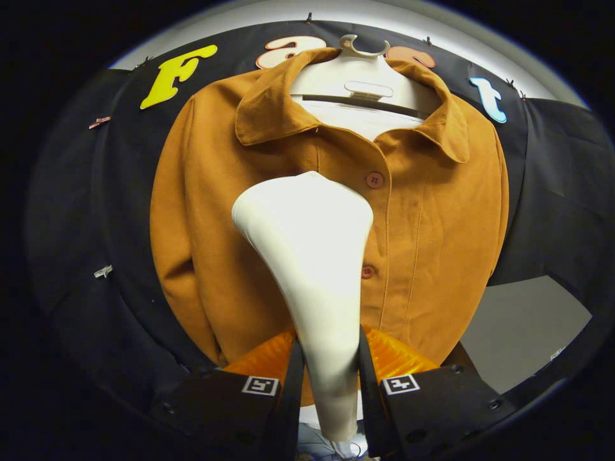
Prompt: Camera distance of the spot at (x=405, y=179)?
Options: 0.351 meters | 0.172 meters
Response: 0.172 meters

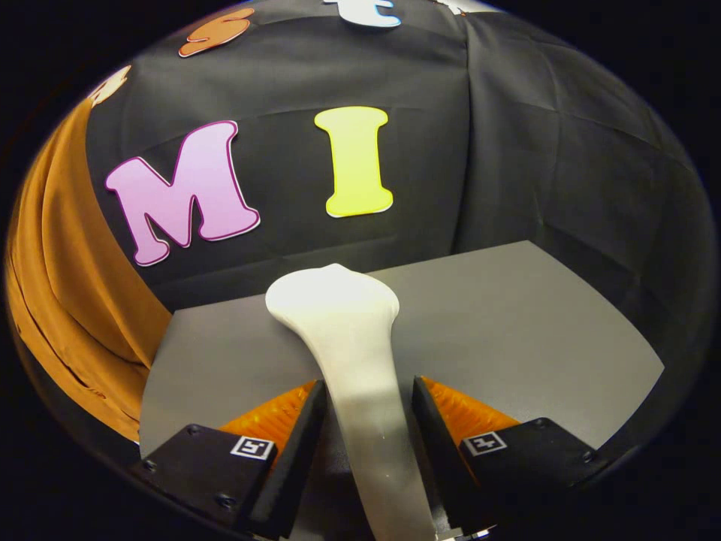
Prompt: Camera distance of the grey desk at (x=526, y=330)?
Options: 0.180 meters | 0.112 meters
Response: 0.180 meters

